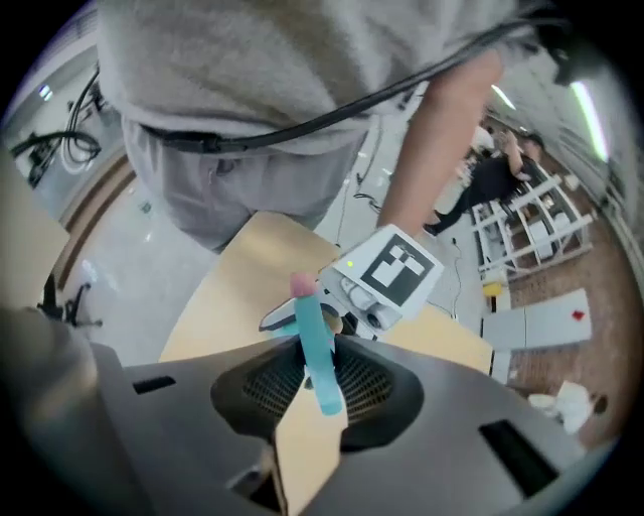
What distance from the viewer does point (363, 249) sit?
13.7cm

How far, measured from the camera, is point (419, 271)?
5.00 inches

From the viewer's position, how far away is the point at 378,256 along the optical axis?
0.13 m

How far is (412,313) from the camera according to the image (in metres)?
0.13

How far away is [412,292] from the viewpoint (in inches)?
5.06

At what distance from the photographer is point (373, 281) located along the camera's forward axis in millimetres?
136

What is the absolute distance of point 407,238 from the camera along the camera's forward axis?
12.8 centimetres

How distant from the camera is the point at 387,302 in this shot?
0.436 feet
